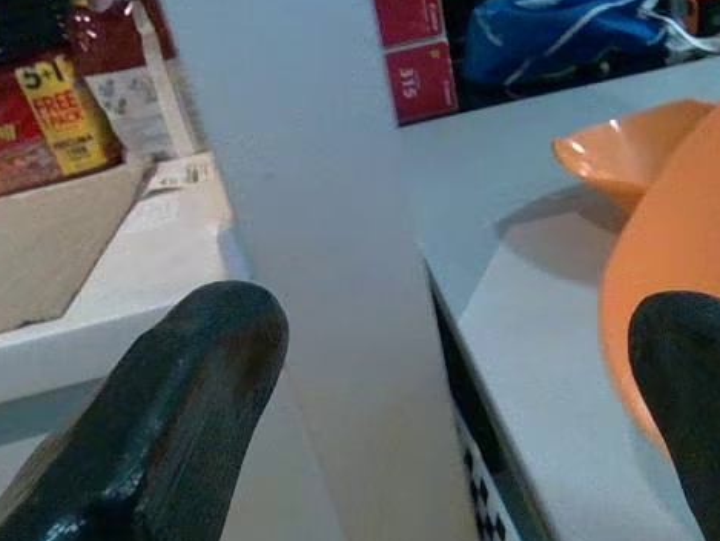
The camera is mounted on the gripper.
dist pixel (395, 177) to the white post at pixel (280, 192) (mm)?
around 61mm
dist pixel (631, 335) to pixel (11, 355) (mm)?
around 360mm
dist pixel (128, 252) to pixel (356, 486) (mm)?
around 229mm
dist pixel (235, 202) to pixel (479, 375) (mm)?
around 172mm
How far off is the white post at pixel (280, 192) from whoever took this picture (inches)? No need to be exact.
around 13in
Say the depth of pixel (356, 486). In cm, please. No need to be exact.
around 44cm
